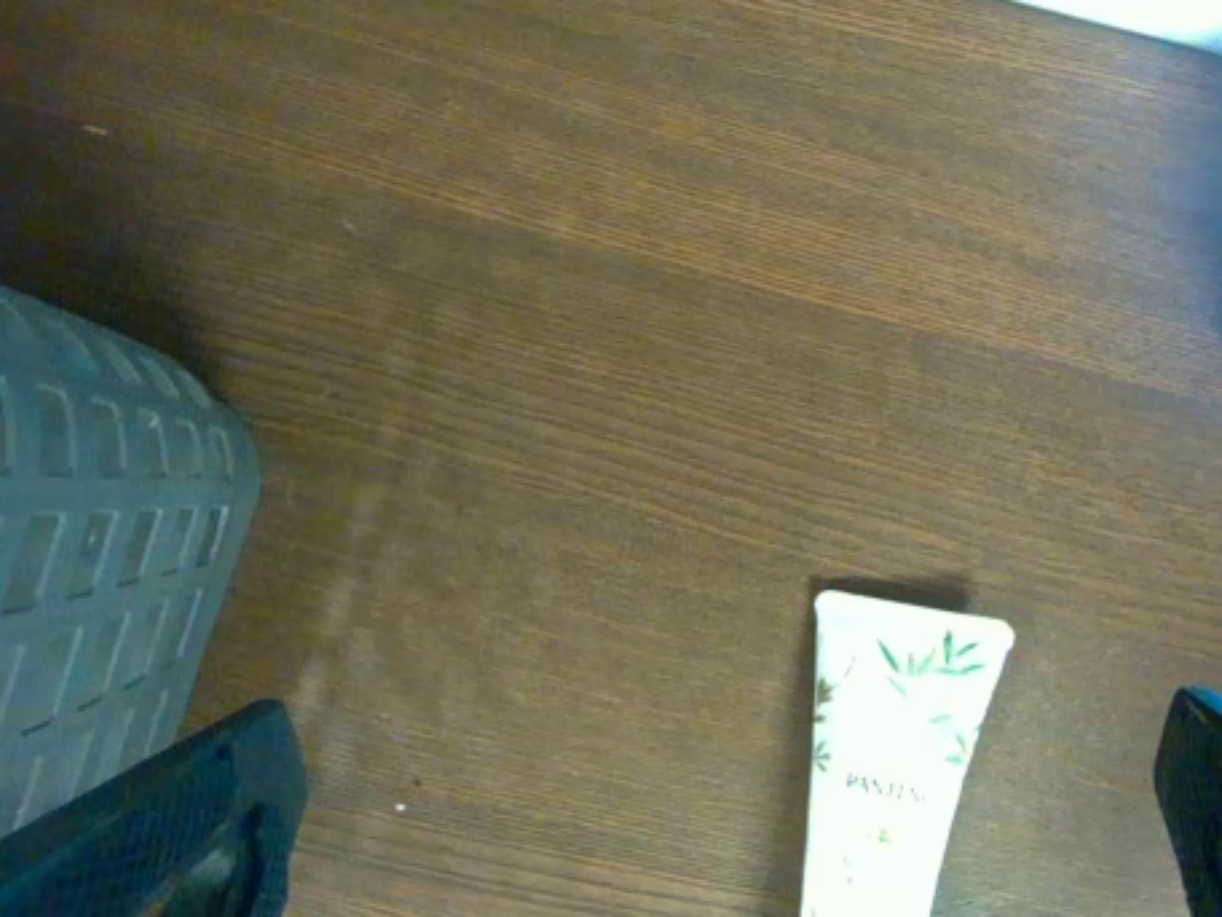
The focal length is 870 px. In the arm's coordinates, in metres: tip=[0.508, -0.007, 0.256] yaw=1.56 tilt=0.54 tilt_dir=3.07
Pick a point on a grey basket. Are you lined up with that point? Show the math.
Grey basket: at (65, 457)
Spot straight below the gripper: (714, 573)
Gap right in the picture: about -0.163 m
Gap up in the picture: about 0.037 m
Picture right, in the arm's axes = (cos(yaw), sin(yaw)) = (cos(1.56), sin(1.56)) = (0.011, 1.000)
Picture up, in the arm's axes = (-sin(yaw), cos(yaw)) = (-1.000, 0.011)
Move = gap right * picture right + gap up * picture up = -0.163 * (0.011, 1.000) + 0.037 * (-1.000, 0.011) = (-0.039, -0.163) m
New position = tip + move = (0.508, -0.007) + (-0.039, -0.163) = (0.469, -0.170) m
Distance to move = sqrt((-0.039)^2 + (-0.163)^2) = 0.168 m
Lined up (within 0.02 m)? 0.168 >= 0.02, so no
